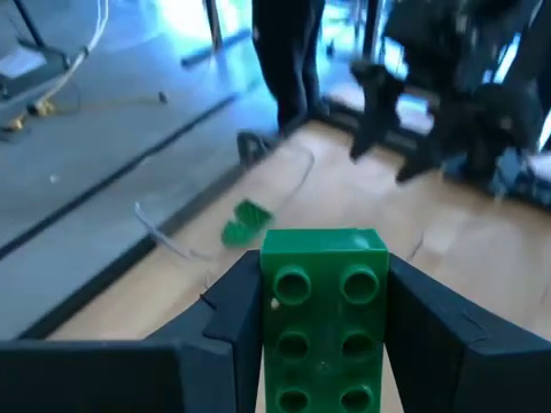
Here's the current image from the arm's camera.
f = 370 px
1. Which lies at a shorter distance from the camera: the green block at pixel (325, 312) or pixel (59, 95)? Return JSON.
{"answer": "green block at pixel (325, 312)"}
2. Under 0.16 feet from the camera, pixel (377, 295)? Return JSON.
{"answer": false}
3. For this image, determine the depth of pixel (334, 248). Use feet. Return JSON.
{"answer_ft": 0.3}
